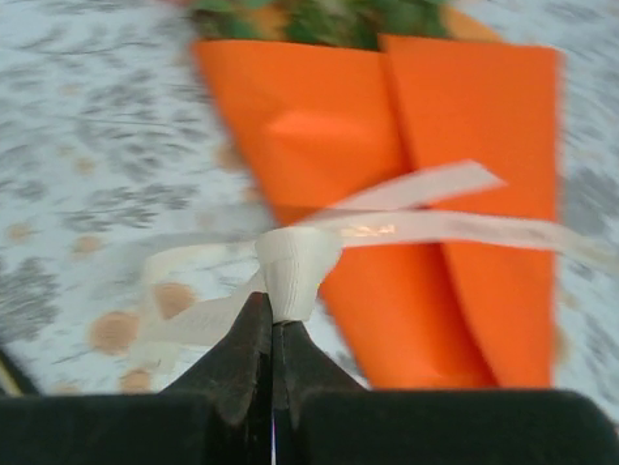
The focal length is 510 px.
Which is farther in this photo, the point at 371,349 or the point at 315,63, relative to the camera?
the point at 315,63

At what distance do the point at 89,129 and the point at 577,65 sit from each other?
59.5cm

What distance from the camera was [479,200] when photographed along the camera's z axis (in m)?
0.458

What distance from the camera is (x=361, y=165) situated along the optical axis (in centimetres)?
42.5

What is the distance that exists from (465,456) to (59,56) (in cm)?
45.2

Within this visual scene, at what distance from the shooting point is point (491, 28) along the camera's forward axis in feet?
2.056

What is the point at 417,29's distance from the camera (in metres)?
0.523

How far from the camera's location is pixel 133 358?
35.1 cm

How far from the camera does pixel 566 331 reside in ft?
1.707

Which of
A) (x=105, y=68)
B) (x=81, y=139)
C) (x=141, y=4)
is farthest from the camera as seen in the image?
(x=141, y=4)

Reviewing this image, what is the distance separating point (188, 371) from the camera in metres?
0.089

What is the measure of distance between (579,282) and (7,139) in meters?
0.549

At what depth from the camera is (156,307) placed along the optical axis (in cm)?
36.8

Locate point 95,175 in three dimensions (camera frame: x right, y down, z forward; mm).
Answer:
(-164, -44, 381)

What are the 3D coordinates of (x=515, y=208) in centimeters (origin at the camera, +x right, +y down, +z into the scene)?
(18.4, -2.1, 47.4)

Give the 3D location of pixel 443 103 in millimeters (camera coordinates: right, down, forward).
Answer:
(118, -114, 466)

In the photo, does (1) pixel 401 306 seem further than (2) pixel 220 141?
No

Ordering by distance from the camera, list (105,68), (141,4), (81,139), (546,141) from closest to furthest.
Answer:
(81,139) < (105,68) < (141,4) < (546,141)

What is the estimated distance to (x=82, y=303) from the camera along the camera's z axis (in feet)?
1.143

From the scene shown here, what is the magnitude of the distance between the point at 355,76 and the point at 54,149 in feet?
0.830

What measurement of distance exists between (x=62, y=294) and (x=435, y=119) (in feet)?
1.105

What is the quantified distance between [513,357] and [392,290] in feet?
0.368

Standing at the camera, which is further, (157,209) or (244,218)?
(244,218)
